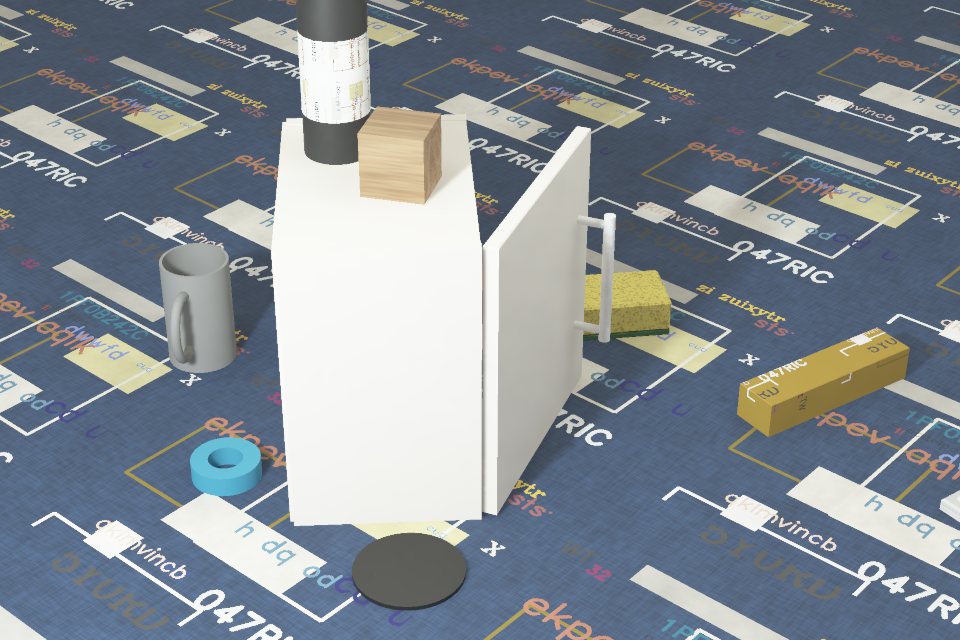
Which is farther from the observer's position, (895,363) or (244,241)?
(244,241)

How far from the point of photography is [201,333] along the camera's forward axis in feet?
5.633

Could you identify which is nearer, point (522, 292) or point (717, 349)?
point (522, 292)

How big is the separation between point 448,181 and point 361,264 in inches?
5.57

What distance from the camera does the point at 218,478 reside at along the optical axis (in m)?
1.563

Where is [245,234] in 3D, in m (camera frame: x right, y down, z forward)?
(-0.265, -0.097, 1.980)

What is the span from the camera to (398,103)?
2276 mm

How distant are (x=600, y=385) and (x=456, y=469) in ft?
0.851

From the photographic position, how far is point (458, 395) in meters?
1.473

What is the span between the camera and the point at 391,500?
152.8cm

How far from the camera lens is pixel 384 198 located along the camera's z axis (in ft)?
4.823

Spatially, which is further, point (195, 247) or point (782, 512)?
point (195, 247)

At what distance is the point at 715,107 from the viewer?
7.437ft

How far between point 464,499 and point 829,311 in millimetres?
518

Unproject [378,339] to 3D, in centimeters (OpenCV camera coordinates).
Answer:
(-8.3, 1.6, 143.9)

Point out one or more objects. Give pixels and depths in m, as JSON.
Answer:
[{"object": "coaster", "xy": [409, 571], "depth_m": 1.478}, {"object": "mug", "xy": [198, 307], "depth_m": 1.701}]

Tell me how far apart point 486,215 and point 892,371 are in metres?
0.528

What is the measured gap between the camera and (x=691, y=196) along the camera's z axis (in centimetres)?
205.9
